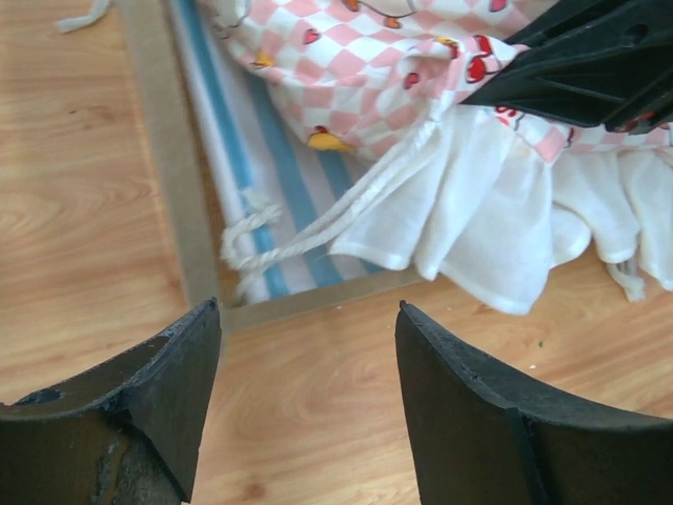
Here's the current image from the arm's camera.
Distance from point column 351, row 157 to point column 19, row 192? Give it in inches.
11.0
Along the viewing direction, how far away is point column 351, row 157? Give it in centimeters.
36.2
